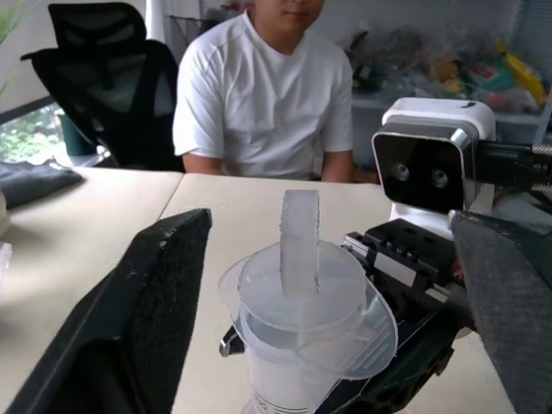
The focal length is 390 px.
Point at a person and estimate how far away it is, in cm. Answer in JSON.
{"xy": [265, 95], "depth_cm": 89.0}
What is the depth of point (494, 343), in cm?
8.2
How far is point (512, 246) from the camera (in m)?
0.075
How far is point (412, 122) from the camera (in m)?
0.163
